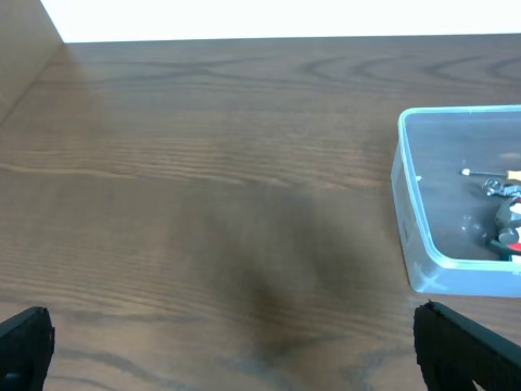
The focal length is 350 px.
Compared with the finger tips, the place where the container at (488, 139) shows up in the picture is higher.
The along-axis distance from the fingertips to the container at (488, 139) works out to 31.8 centimeters.
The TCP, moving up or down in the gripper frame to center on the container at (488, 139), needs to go 4.4 centimeters down.
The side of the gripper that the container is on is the right.
